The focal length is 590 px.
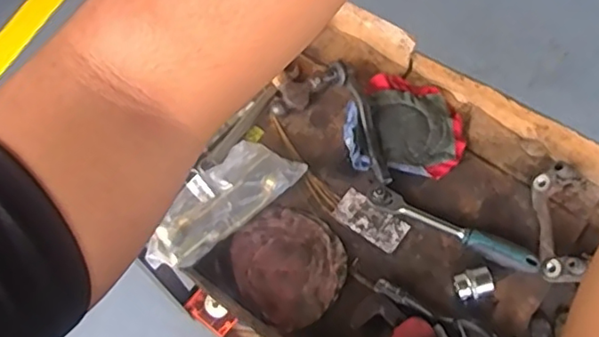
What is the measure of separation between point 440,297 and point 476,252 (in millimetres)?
80

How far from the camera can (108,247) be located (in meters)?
0.28

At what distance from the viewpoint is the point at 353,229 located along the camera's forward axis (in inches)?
31.60

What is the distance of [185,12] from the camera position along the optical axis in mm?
261

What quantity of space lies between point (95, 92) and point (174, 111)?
37 millimetres

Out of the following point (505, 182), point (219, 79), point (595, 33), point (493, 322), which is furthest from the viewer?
point (595, 33)

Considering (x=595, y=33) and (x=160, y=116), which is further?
(x=595, y=33)

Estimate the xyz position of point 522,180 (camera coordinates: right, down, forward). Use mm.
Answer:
(317, 17, 821)

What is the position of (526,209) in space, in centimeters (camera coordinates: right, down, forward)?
(31.6, 5.7, 80.2)

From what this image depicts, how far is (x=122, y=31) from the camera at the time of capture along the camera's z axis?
266mm

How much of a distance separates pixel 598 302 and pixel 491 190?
1.816 feet

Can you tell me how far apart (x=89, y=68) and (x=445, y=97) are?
0.69 metres

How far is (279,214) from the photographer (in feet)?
2.65

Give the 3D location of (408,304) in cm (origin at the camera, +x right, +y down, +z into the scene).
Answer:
(13.9, 17.4, 73.5)

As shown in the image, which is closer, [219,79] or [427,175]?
[219,79]

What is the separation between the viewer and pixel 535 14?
1956mm

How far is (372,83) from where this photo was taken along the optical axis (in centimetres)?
87.6

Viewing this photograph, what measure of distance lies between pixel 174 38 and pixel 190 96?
2.9 cm

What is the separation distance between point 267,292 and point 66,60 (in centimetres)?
53.1

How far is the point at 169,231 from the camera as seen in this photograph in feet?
2.45

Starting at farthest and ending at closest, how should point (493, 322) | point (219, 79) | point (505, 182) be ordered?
point (505, 182), point (493, 322), point (219, 79)

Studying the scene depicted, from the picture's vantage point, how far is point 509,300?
75.5cm
